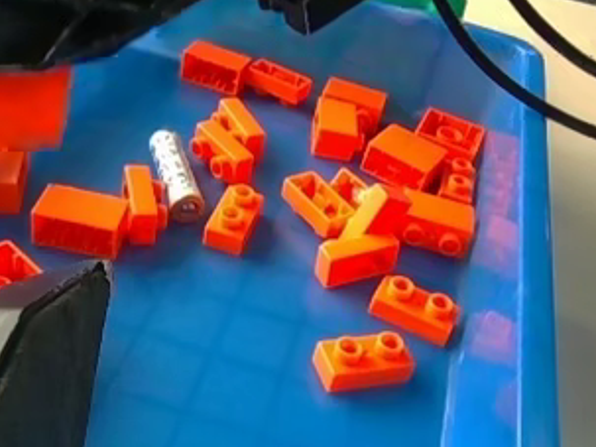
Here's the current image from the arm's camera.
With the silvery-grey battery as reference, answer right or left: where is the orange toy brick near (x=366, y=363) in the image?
Right

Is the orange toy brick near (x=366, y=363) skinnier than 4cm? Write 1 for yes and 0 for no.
1

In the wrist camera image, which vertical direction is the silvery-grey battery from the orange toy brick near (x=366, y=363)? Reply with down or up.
Up

